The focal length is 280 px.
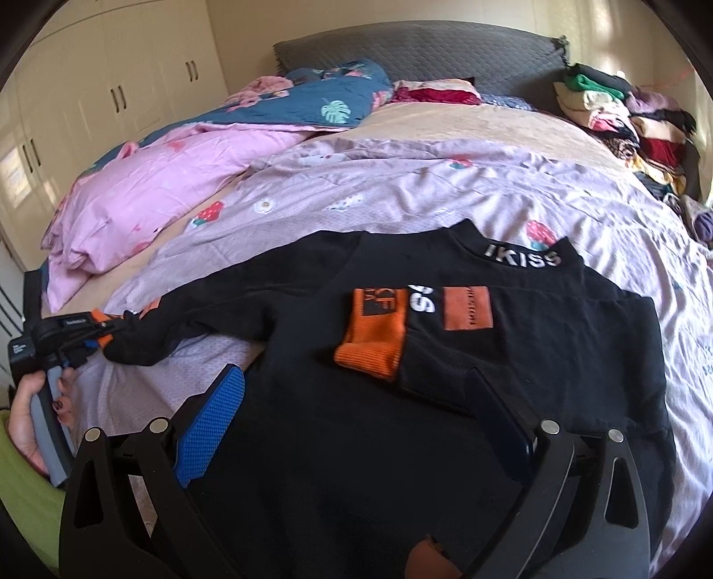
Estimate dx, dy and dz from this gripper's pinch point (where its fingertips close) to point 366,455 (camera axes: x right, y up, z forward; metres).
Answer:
(0.007, -0.070, 0.026)

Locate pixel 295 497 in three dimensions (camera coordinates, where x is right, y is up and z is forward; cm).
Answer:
(-3.8, -13.1, 13.5)

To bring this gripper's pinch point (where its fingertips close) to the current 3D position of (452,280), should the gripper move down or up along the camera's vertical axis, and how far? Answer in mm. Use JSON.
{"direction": "up", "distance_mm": 48}

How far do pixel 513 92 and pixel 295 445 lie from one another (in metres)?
2.024

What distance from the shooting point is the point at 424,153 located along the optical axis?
482mm

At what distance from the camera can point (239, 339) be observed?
0.808 feet

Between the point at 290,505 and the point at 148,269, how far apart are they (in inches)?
16.85

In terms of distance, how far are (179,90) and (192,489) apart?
2.674 meters

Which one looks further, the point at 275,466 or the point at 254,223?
the point at 254,223

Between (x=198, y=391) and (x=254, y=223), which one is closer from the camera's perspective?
(x=198, y=391)

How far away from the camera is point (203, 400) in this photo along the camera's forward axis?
3.12 inches

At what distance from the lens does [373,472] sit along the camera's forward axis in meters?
0.145

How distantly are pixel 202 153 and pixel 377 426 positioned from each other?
70.5 cm

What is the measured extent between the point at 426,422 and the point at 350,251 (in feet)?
0.624

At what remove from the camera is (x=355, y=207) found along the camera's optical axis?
0.378m

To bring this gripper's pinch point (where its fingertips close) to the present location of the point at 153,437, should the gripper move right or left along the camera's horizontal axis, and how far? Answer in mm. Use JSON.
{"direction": "left", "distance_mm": 61}

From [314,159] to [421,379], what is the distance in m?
0.494

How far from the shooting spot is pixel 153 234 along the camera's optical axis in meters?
0.485

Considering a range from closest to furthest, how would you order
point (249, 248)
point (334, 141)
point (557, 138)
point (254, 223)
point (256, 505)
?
point (256, 505)
point (249, 248)
point (254, 223)
point (334, 141)
point (557, 138)

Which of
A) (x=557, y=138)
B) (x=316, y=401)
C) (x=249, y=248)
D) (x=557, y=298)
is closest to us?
(x=316, y=401)

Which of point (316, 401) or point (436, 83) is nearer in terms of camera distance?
point (316, 401)

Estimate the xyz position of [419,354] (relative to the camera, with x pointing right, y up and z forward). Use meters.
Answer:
(0.046, -0.044, 0.186)

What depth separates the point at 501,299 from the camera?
0.220 meters

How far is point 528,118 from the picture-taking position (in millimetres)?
911

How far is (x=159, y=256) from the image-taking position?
1.264 ft

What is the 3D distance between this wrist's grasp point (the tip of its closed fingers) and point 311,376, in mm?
89

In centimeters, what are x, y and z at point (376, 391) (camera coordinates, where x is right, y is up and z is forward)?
(1.6, -7.3, 19.1)
